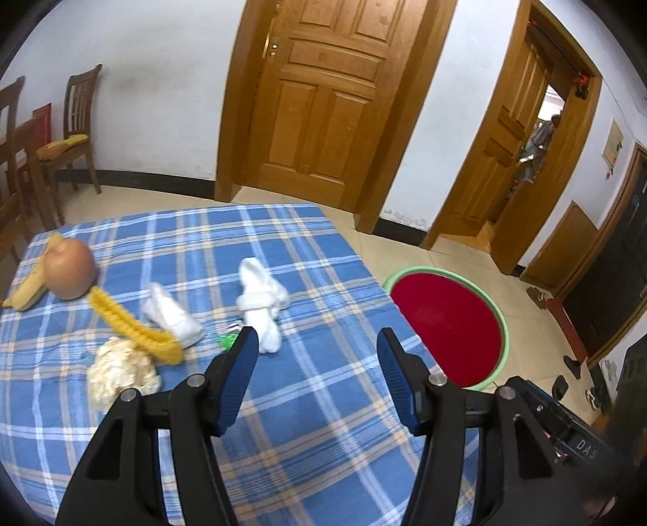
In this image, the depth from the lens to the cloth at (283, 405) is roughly 191 mm.
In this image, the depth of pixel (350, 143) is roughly 1356 mm.
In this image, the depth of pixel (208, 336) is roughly 219 mm.
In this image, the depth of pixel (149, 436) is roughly 53 mm.
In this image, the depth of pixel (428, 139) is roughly 1094 mm.
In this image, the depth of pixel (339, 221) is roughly 1531 mm.
